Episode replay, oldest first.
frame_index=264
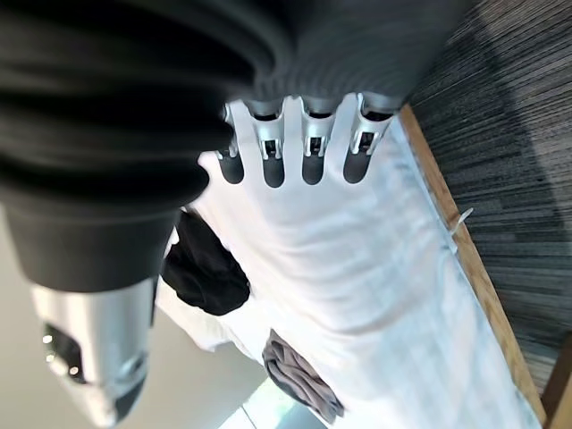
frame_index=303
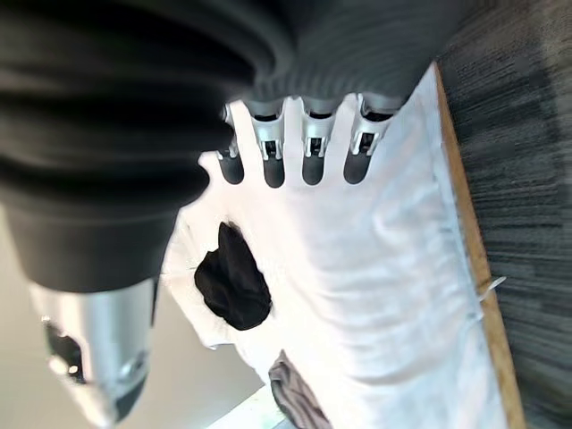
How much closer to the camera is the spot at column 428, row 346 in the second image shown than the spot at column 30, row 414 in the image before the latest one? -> 0.94 meters
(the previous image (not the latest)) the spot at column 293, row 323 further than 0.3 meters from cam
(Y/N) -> Y
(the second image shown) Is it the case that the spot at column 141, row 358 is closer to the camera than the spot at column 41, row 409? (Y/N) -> Y
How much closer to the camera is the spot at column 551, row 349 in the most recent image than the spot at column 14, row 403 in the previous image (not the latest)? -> 0.59 meters
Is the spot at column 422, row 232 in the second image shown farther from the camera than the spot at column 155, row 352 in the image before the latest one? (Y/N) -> N
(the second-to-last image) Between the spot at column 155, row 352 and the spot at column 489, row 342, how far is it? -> 1.60 meters
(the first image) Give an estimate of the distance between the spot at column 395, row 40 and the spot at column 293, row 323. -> 0.48 meters
